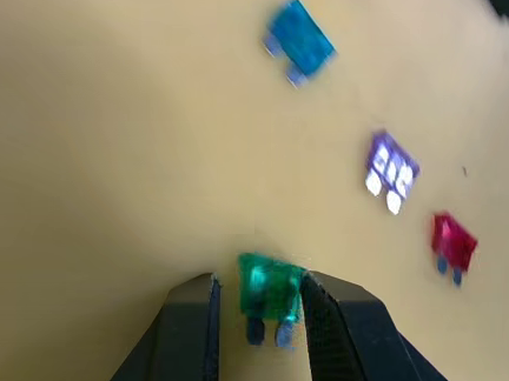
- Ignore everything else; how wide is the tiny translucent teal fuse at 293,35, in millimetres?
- 14 millimetres
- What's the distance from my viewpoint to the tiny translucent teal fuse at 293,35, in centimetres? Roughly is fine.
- 12 centimetres
